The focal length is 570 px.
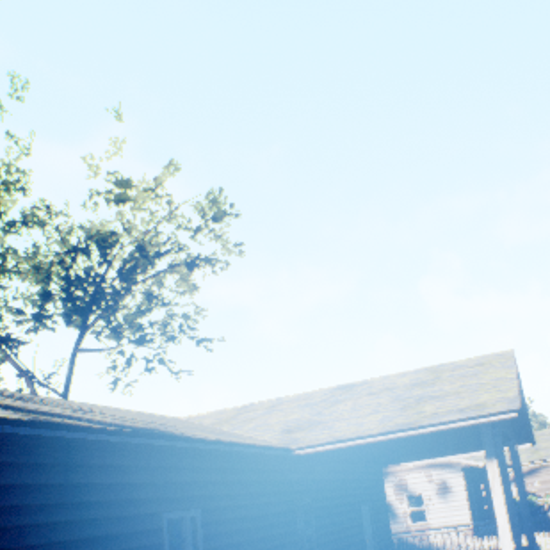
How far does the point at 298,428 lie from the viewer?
12284 millimetres

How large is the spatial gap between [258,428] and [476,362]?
5935mm

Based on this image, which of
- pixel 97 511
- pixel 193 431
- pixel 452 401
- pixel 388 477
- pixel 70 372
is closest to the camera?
pixel 97 511

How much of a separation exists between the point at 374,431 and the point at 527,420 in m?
9.76

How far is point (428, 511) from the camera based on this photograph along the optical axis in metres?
26.2

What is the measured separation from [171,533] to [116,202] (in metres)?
19.3

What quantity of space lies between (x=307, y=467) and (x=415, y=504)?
37837 mm

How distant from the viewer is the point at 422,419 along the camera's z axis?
1007cm

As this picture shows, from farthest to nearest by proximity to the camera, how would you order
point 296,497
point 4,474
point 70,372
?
point 70,372 → point 296,497 → point 4,474

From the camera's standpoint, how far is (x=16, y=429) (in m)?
5.59

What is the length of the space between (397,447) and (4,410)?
9.67m

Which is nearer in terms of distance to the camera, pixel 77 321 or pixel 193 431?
pixel 193 431

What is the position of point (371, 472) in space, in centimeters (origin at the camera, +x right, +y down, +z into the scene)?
(336, 698, 1877)

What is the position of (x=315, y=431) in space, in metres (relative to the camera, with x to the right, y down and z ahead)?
(0.87, 3.32, 11.47)

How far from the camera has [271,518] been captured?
462 inches

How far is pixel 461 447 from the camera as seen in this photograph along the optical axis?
16212 millimetres

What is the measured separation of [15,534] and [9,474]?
69 cm

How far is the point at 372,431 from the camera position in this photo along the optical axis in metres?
10.2

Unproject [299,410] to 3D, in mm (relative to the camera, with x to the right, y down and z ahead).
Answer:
(672, 3578, 14361)

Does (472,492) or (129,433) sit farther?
(472,492)

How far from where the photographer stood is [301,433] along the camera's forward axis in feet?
38.3

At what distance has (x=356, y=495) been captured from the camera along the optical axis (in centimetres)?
1688

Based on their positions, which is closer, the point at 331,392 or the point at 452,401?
the point at 452,401
